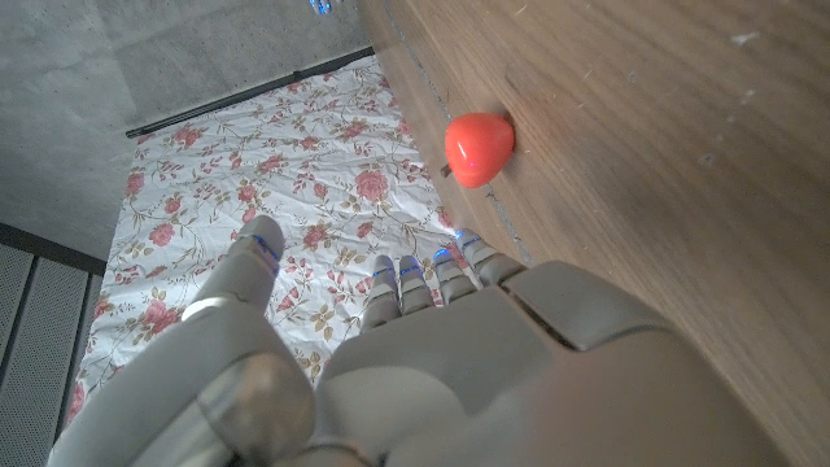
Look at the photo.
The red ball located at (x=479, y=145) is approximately 5.8 cm in width.
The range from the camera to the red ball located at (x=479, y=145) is 23.7 cm.
